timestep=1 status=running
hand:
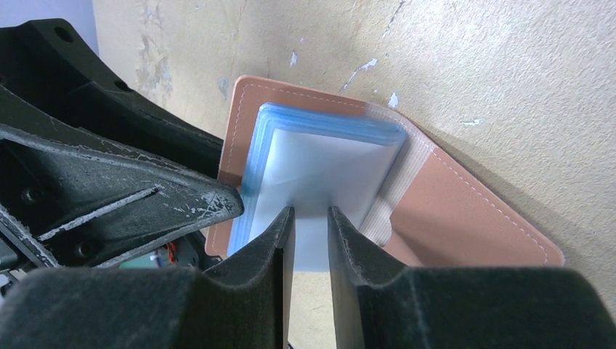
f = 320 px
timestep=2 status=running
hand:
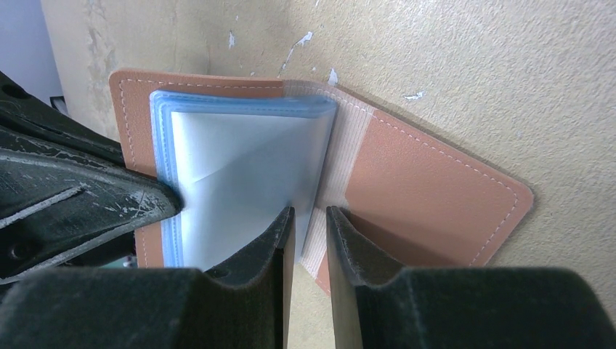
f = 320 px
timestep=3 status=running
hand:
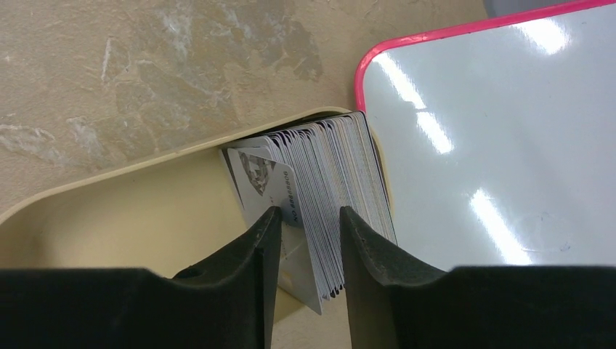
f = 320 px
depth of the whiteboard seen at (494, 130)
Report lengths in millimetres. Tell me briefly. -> 187 mm, roughly.
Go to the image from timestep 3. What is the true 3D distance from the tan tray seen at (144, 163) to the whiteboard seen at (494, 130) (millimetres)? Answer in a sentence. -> They're about 196 mm apart.
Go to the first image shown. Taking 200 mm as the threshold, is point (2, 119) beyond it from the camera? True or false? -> False
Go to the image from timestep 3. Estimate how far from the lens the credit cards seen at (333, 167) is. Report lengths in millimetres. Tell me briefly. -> Estimated at 154 mm.
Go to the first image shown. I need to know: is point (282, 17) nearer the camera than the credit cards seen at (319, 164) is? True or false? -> False
